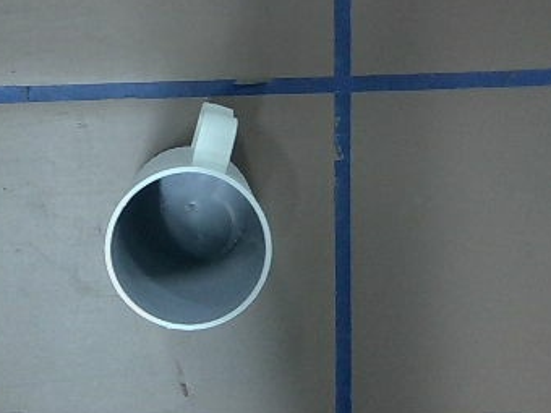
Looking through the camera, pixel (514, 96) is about 46.9 centimeters away.
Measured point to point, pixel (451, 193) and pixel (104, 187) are 21.4 centimeters apart.
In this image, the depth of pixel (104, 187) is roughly 45.4 centimeters.
